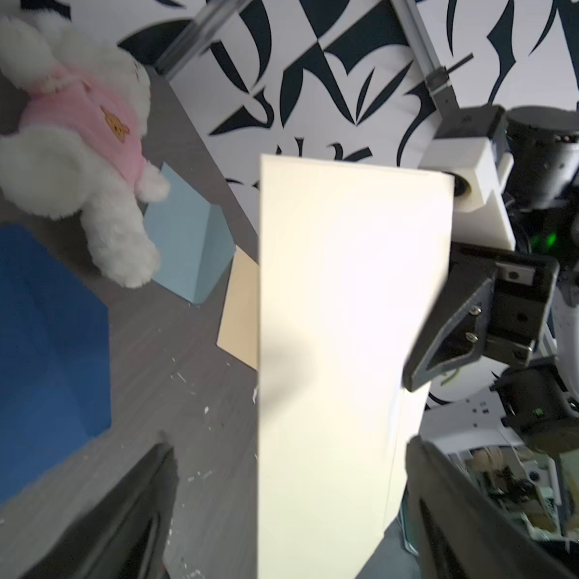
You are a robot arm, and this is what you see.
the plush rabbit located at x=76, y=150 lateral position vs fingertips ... Left 19.0 centimeters.
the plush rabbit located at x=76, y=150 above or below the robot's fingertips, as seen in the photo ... Above.
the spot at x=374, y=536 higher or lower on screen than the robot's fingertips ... Lower.
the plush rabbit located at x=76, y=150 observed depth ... 29.1 centimeters.
